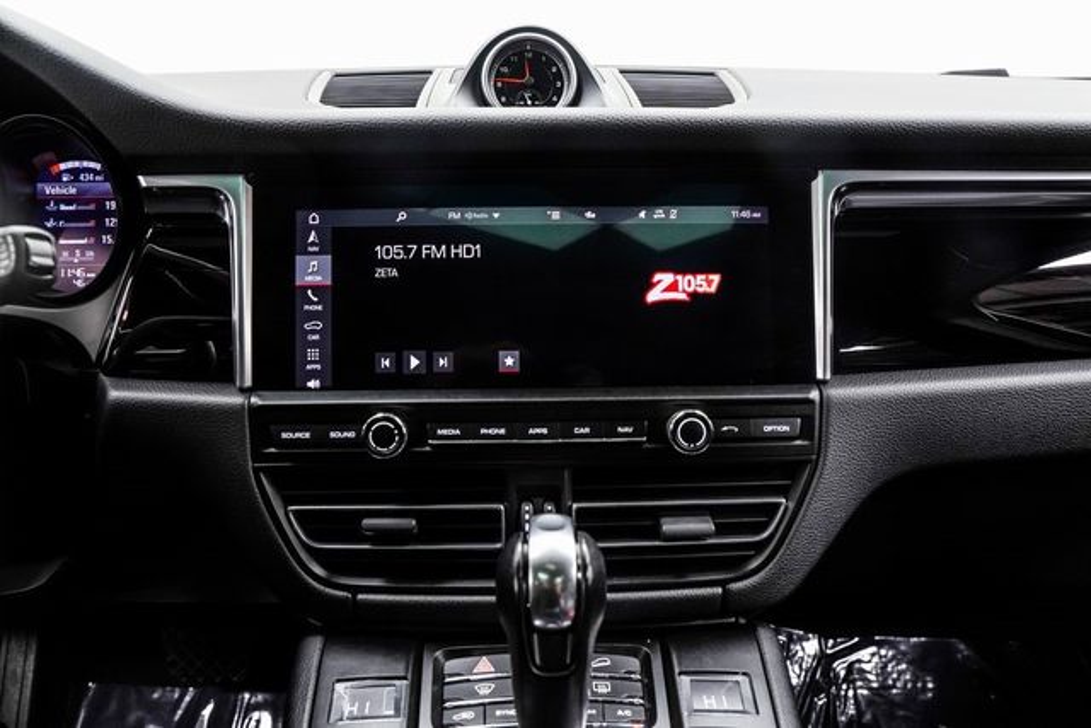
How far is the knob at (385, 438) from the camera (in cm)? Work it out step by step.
Opposite edges: (385, 412), (385, 458)
True span ≈ 2.5 cm
Apparent span = 458 - 412 = 46 px
Focal length ≈ 850 px
Depth = focal length · true span / apparent span = 850 · 2.5 / 46 = 46.2 cm
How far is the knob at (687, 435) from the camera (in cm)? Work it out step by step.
Opposite edges: (666, 432), (713, 432)
True span ≈ 2.5 cm
Apparent span = 713 - 666 = 47 px
Depth = focal length · true span / apparent span = 850 · 2.5 / 47 = 45.2 cm
